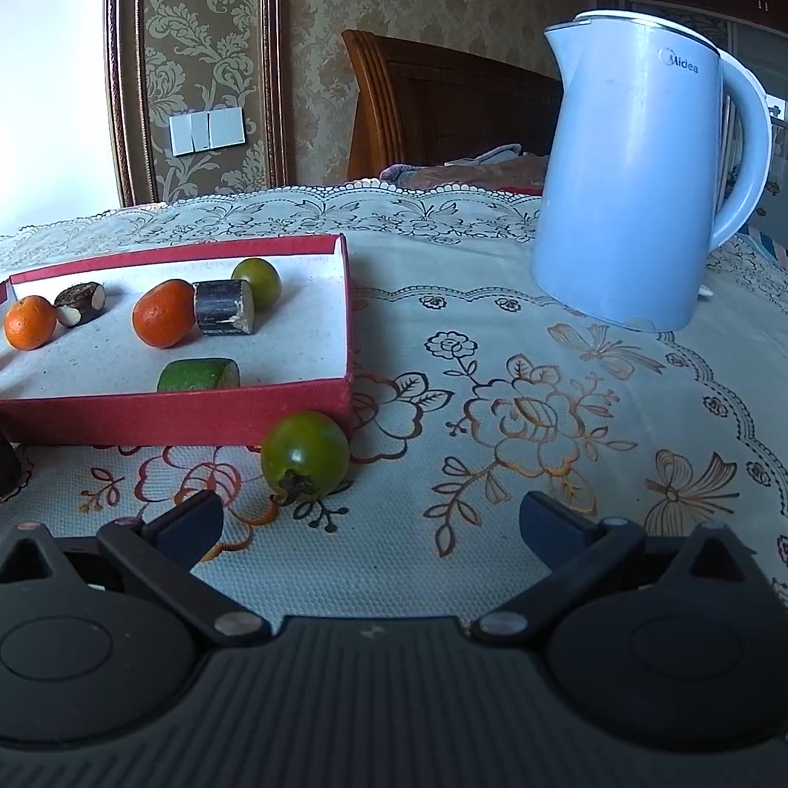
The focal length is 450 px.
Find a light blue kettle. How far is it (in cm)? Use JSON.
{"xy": [639, 182], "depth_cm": 24.2}
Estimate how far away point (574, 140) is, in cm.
26.7
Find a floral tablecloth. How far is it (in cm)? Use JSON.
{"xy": [567, 425], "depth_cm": 20.4}
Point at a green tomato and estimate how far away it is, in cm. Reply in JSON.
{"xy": [304, 456], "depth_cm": 15.6}
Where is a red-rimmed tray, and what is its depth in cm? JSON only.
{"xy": [142, 419], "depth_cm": 17.6}
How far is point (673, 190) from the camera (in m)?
0.235
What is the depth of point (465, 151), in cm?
127.7
